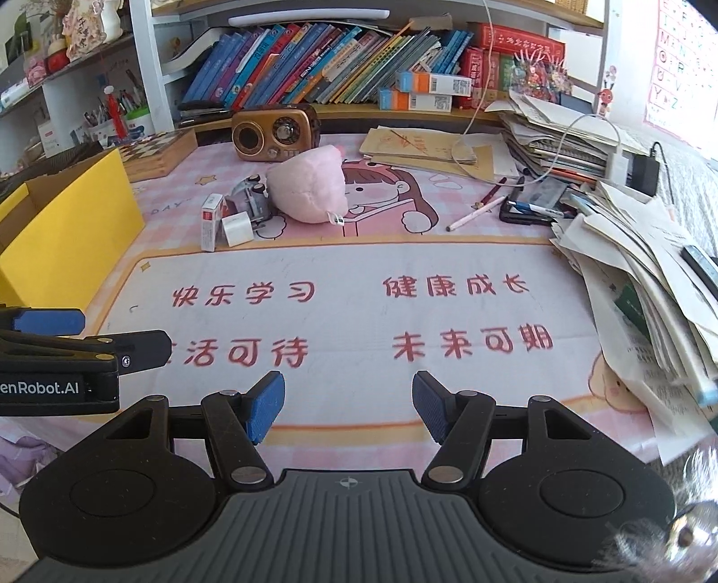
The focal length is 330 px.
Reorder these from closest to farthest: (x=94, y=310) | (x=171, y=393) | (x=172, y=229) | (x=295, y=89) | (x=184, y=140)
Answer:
(x=171, y=393)
(x=94, y=310)
(x=172, y=229)
(x=184, y=140)
(x=295, y=89)

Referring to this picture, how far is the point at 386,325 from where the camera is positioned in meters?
0.262

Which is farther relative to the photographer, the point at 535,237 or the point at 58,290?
the point at 535,237

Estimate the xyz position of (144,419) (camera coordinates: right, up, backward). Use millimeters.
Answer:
(-54, -32, -74)

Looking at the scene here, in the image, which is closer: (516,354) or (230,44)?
(516,354)

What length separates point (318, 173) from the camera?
31.4 centimetres

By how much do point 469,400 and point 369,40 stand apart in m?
0.709

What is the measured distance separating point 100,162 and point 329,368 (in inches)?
13.41

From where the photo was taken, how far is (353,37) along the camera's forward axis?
0.529 m

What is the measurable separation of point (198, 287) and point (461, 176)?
37.9 cm

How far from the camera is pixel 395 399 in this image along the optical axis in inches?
8.56

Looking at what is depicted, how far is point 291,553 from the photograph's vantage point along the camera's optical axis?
3.8cm

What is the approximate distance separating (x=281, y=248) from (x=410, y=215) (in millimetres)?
151

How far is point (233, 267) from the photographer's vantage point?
1.047ft

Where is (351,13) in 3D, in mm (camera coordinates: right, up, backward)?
(12, 549, -470)

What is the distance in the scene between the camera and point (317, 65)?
0.565 metres

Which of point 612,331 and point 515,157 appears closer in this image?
point 612,331

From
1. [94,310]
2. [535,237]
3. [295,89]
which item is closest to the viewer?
[94,310]

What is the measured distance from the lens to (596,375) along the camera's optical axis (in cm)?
21.3

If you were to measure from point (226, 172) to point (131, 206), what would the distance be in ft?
0.580

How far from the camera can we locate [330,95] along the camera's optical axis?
617 mm

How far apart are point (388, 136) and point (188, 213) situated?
1.176 ft

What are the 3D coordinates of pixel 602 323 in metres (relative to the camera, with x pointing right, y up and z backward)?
(0.236, -0.023, -0.241)
